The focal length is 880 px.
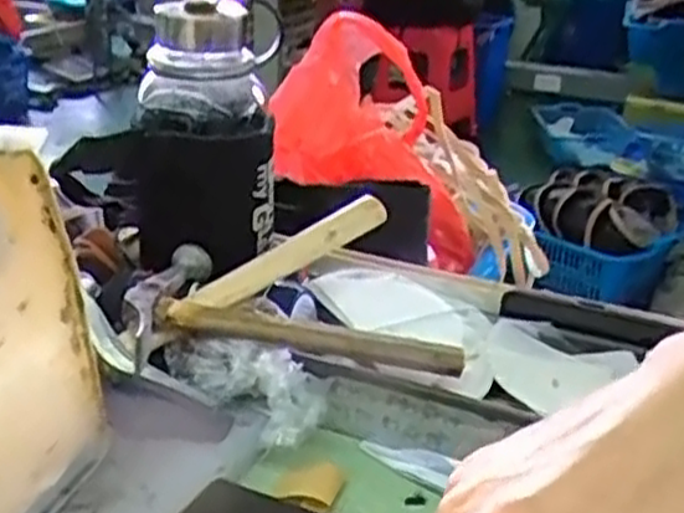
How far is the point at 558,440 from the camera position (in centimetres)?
22.8

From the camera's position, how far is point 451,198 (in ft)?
3.47

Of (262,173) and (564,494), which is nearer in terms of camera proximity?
(564,494)

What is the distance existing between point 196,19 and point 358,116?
20.38 inches

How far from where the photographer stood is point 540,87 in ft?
7.89

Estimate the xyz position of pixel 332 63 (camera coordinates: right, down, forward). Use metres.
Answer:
(-0.013, -0.243, 1.117)

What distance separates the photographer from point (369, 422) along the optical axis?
0.58 meters

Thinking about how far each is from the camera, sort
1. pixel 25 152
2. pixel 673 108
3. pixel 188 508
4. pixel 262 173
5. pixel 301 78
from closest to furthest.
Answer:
pixel 25 152 → pixel 188 508 → pixel 262 173 → pixel 301 78 → pixel 673 108

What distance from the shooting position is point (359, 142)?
1030 millimetres

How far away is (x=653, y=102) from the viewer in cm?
236.3

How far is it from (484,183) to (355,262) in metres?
0.39

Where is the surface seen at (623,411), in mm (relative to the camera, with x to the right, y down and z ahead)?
(72, 39, 222)

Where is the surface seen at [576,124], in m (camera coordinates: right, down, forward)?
(0.682, -0.382, 2.561)

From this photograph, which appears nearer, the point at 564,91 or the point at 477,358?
the point at 477,358

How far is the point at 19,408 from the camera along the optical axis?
454 millimetres

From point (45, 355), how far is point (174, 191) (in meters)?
0.18

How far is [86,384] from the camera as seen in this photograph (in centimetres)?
50.0

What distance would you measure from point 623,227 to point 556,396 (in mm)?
1487

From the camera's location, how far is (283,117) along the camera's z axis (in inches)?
48.39

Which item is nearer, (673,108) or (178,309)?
(178,309)

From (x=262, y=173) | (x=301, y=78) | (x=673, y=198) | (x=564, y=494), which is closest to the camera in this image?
(x=564, y=494)

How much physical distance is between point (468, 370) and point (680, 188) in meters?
1.63

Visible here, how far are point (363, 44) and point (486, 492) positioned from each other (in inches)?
34.43
